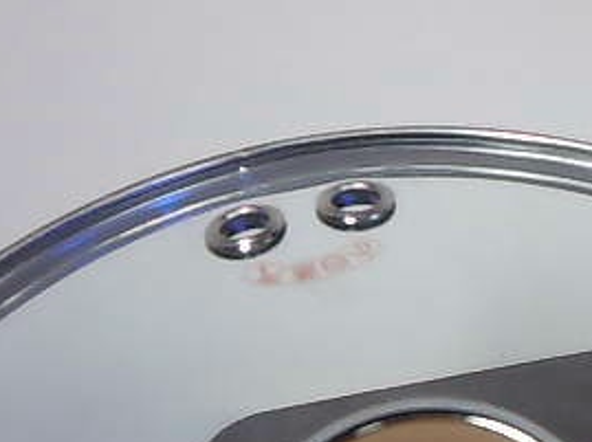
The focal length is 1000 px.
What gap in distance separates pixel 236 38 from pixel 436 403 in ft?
2.419

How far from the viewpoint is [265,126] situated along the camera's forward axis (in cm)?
85.7

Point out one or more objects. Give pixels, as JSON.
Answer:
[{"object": "glass lid", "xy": [375, 293]}]

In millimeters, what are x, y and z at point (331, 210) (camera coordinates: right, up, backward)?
(7, 2, -196)

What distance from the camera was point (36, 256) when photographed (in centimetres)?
19.5

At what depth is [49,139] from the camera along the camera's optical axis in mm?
862

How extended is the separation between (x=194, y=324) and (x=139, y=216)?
0.027 meters

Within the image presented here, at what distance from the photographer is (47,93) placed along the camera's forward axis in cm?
84.6

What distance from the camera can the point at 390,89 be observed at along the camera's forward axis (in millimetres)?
846

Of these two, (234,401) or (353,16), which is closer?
(234,401)

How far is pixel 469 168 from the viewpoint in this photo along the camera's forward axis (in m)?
0.194

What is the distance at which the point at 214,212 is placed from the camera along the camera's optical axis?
20.0cm

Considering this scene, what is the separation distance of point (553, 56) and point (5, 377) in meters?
0.707

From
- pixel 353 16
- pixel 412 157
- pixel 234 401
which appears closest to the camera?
pixel 234 401

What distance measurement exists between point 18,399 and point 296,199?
0.062 m

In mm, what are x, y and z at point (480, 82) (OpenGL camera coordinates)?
(154, 116, -837)

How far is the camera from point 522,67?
827 millimetres
